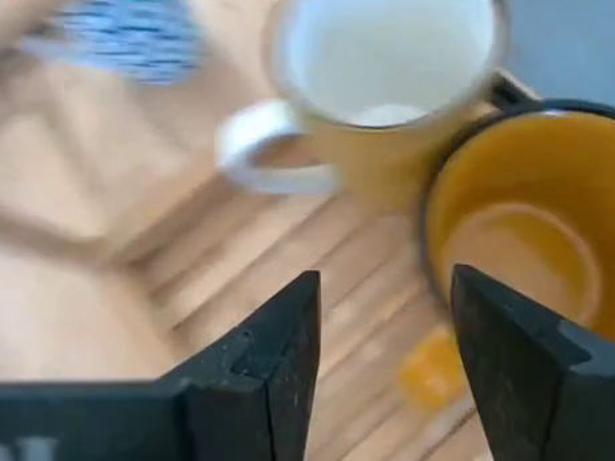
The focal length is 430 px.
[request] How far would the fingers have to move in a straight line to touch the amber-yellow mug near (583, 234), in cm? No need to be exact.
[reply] 15 cm
